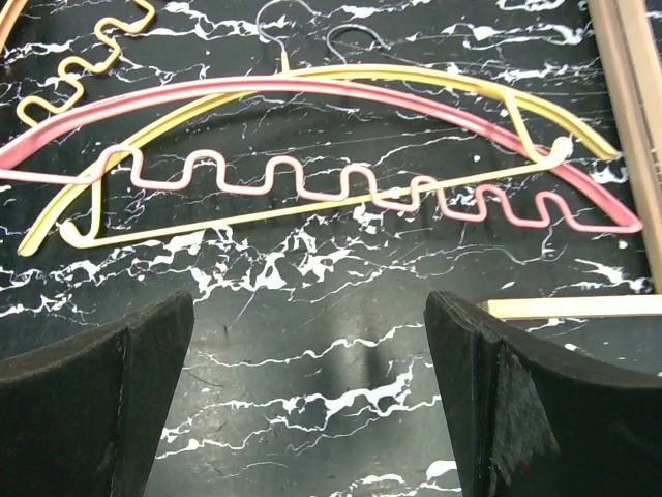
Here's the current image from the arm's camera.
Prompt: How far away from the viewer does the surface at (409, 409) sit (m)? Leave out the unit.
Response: 0.275

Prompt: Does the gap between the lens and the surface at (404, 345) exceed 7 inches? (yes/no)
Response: yes

